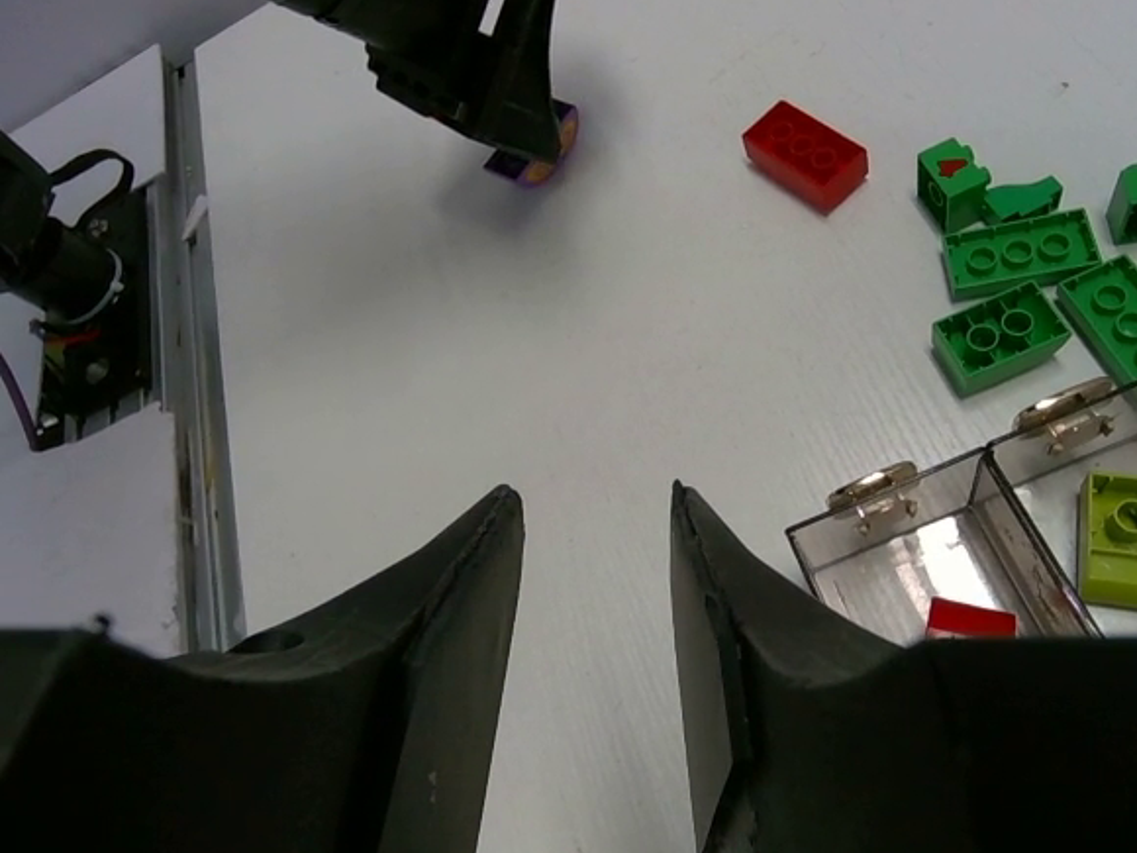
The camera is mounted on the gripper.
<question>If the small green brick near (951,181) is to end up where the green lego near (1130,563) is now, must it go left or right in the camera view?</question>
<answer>right</answer>
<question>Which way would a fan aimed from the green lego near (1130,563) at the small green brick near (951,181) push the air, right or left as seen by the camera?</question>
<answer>left</answer>
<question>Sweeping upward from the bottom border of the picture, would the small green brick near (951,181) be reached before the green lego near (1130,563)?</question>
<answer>no</answer>
